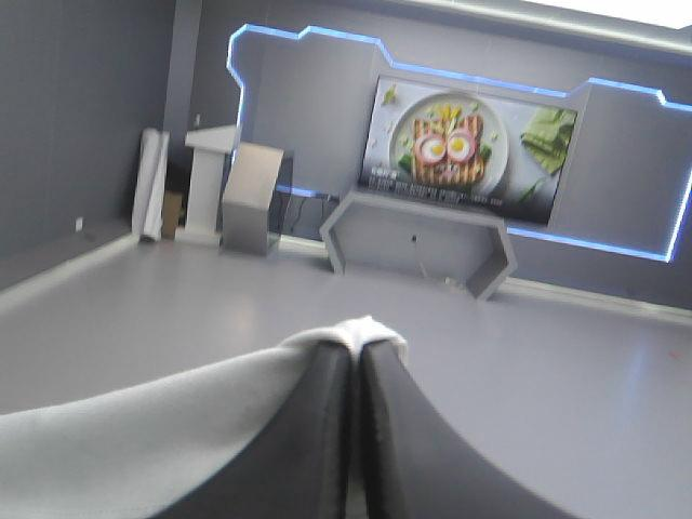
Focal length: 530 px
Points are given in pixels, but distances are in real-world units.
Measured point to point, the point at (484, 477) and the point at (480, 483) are 2 millimeters apart.
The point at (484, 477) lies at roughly 68 millimeters from the camera.
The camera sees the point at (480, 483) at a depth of 66 millimeters.
